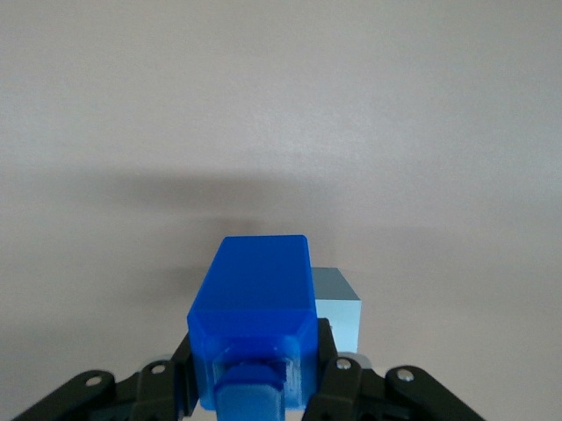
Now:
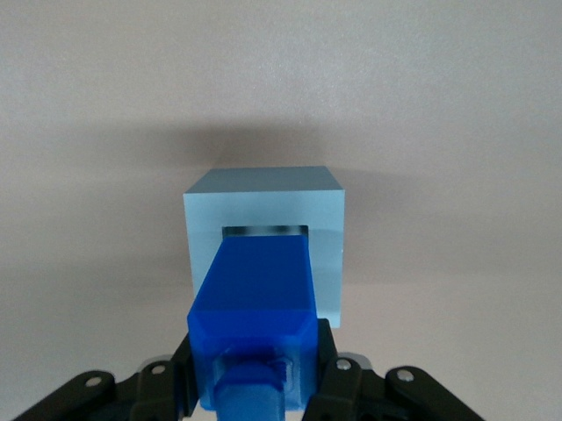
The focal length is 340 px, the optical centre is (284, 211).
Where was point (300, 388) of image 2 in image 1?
moved
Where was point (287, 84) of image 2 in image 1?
[310, 204]
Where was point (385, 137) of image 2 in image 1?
[383, 247]
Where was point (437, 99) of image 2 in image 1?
[423, 222]
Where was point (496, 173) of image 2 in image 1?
[468, 279]
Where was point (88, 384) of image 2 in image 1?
on the gripper
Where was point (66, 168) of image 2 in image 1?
[122, 258]
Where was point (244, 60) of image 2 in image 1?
[279, 185]
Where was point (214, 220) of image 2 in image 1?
hidden
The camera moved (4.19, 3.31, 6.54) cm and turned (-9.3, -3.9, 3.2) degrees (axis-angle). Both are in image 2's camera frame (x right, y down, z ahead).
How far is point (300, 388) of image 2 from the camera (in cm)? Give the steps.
In image 1: it moved, so can't triangulate
Depth by eye ≈ 12.0 cm
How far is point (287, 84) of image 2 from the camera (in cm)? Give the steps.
In image 1: (310, 204)
Lens distortion: small
Without the rotation = (310, 204) rotated by (9.3, 3.9, -3.2) degrees = (332, 146)
Disparity in y = 146 - 84 = 62 px
Pixels from centre = 146 - 211 = -65 px
Depth = (focal length · move down - pixels from centre · move ahead) / disparity = (340 · 3.31 - (-65) · 6.54) / 62 = (1125.4 - (-425.1)) / 62 = 1550.5 / 62 = 25.0 cm
